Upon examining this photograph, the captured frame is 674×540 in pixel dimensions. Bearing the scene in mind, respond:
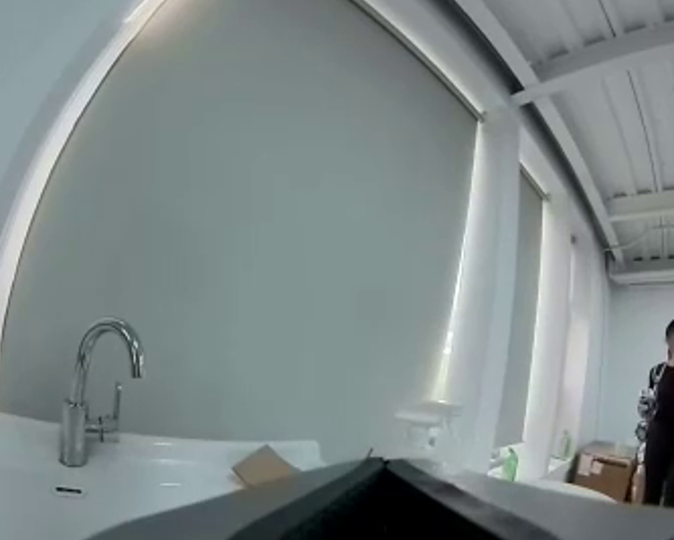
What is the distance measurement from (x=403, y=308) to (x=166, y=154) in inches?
37.17

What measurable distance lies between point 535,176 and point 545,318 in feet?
3.67

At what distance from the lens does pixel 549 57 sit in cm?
143.6

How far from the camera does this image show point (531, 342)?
184.5cm

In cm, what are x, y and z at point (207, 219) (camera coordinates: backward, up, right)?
(-79.6, 13.8, -34.3)

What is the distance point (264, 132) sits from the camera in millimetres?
913

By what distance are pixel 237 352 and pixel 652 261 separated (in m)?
4.51

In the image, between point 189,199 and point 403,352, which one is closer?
point 189,199

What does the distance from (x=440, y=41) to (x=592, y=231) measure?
2588 millimetres

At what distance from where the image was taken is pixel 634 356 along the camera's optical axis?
7.876 feet

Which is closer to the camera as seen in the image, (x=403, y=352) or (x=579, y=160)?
(x=403, y=352)

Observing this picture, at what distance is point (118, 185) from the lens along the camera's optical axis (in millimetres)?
678

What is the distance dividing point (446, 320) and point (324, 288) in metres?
0.67

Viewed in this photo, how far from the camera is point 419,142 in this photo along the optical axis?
133.6 cm

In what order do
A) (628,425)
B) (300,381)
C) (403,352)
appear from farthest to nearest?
(628,425)
(403,352)
(300,381)

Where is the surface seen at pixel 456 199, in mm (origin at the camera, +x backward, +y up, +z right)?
(-1464, 373, 595)

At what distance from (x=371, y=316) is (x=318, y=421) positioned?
410 mm

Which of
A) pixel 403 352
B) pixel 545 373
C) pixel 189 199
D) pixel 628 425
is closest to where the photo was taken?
pixel 189 199

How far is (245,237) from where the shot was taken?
851 mm

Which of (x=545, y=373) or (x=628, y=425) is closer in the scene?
(x=545, y=373)

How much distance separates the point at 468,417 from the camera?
117.5cm

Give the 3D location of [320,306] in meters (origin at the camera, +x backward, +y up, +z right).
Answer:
(-0.963, -0.115, -0.053)

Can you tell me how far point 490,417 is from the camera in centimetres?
119.8
